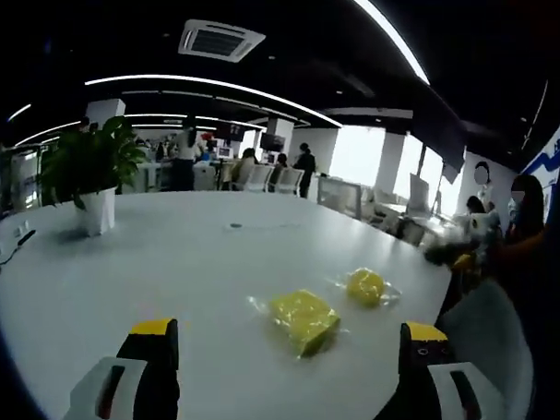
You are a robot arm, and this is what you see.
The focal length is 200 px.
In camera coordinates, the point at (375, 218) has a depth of 228.0 cm.
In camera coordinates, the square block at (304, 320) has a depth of 22.1 cm.
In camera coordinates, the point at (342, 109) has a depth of 366.6 cm.
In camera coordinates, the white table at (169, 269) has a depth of 31.2 cm.
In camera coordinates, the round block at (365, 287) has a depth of 32.6 cm.
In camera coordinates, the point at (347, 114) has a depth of 378.5 cm.
